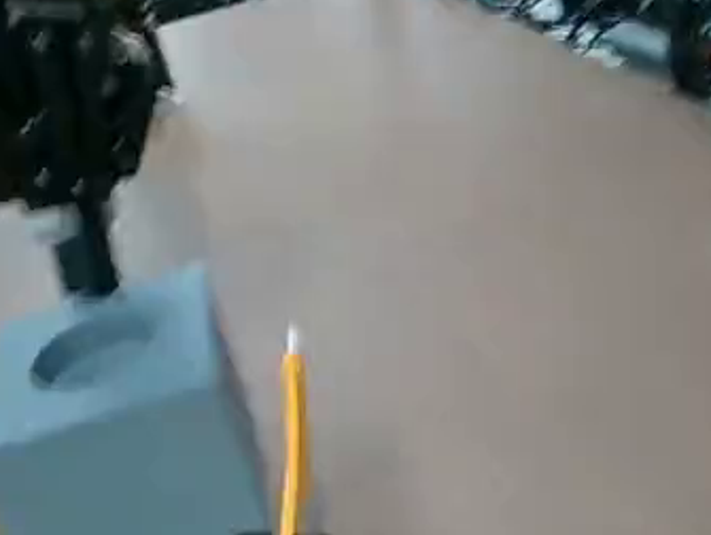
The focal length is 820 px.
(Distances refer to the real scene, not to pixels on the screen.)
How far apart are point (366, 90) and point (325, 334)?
1.383 ft

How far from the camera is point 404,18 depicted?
103.5 cm

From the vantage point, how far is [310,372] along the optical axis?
40.6 centimetres

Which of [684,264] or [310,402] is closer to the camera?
[310,402]

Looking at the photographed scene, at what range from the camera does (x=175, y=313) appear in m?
0.315

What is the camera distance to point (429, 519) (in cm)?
30.6

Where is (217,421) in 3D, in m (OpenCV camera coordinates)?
(-0.047, 0.053, 0.278)

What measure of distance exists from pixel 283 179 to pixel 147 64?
274 millimetres

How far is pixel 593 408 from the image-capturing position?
0.340 m

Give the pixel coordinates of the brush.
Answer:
[296,442]

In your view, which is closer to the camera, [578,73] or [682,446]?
[682,446]

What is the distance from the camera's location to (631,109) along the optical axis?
0.611m

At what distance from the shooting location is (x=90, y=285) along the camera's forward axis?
1.102ft

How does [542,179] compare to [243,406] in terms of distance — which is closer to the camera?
[243,406]

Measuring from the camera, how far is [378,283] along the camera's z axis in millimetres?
468

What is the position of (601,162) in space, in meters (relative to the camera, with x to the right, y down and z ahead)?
(0.161, -0.069, 0.545)

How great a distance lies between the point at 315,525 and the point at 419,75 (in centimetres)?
57.3

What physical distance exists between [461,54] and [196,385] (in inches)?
25.16
